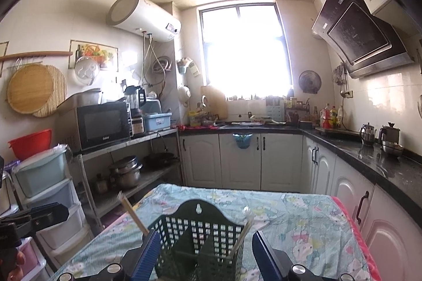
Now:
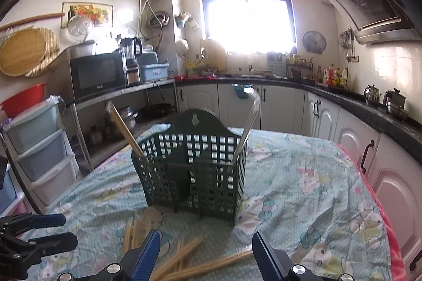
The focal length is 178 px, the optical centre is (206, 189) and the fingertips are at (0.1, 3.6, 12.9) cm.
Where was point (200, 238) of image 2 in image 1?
out of view
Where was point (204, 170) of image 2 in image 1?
[207, 259]
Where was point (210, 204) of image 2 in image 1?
out of view
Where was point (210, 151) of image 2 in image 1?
[212, 236]
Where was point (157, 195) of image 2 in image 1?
[165, 270]
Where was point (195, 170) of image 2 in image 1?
[199, 259]
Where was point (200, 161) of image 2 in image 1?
[204, 253]
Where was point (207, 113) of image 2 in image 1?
[209, 203]
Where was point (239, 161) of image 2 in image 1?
[238, 249]
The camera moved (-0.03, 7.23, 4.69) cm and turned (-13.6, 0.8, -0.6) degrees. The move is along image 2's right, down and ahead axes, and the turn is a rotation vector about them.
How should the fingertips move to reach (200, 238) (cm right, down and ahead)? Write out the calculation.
In image 1: out of view, so can't triangulate
Depth by eye ≈ 25.8 cm
Right of the camera ≈ -0.9 cm
Down from the camera ≈ 7.3 cm
Offset = (right, down, depth) - fingertips = (-0.9, 7.3, 25.8) - (0.1, 3.6, 12.9) = (-1.0, 3.7, 12.9) cm
Between the fingers? no
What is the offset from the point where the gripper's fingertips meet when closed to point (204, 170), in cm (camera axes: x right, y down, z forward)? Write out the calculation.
In image 1: (207, 259)
Lens distortion: too large to triangulate
Depth by eye ≈ 23.8 cm
Right of the camera = (x - centre x) × depth / focal length = (204 - 206) × 23.8 / 178 = -0.3 cm
Down from the camera = (y - centre y) × depth / focal length = (170 - 189) × 23.8 / 178 = -2.5 cm
Offset = (right, down, depth) - fingertips = (-0.3, -2.5, 23.8) - (0.1, 3.6, 12.9) = (-0.4, -6.1, 10.9) cm
Between the fingers? no
